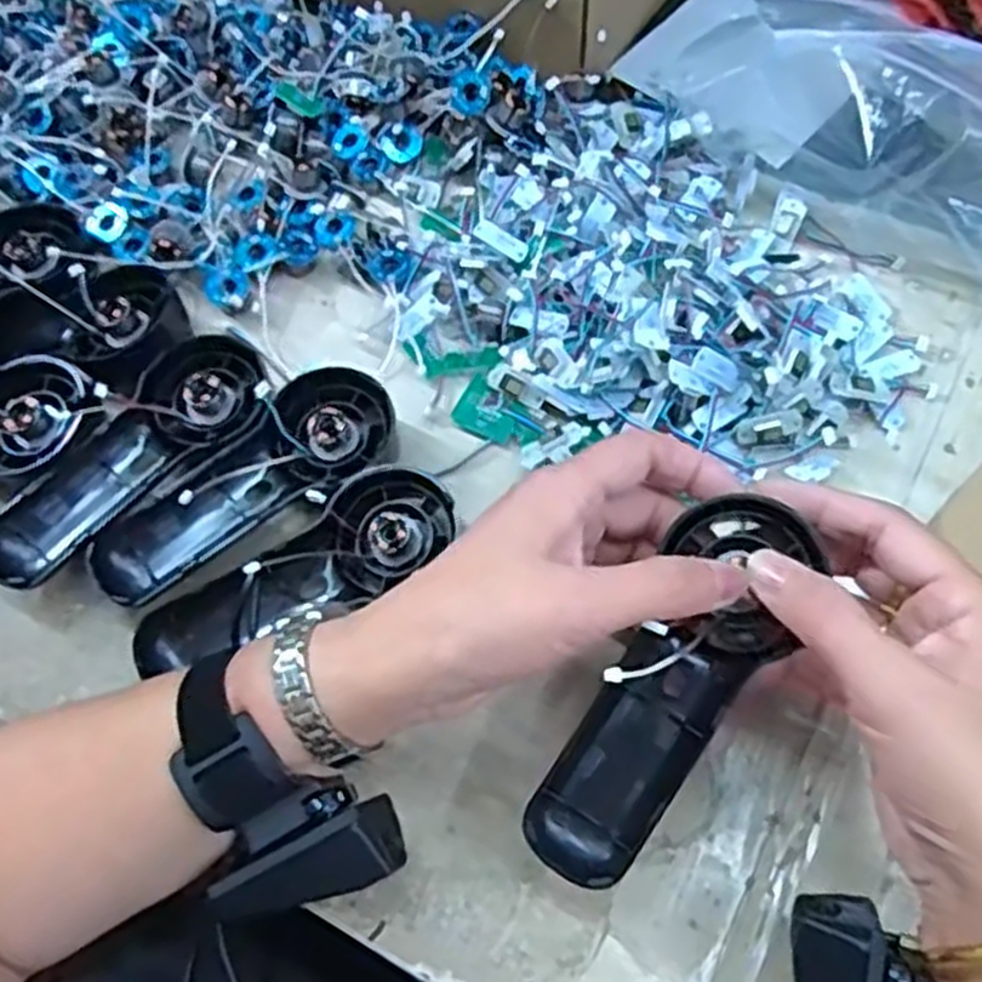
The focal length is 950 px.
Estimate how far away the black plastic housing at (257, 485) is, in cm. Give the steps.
Edge pixels: (91, 569), (386, 391)
Real size ~ 15.9 cm
Size in pixels = sqrt((386 - 91)**2 + (569 - 391)**2) = 345 px
Distance from the camera = focal length * real size / size in pixels = 950 * 15.9 / 345 = 43.8 cm
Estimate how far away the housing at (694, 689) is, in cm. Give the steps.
Edge pixels: (777, 500), (578, 885)
Real size ~ 15.8 cm
Size in pixels = sqrt((777 - 578)**2 + (885 - 500)**2) = 433 px
Distance from the camera = focal length * real size / size in pixels = 950 * 15.8 / 433 = 34.7 cm
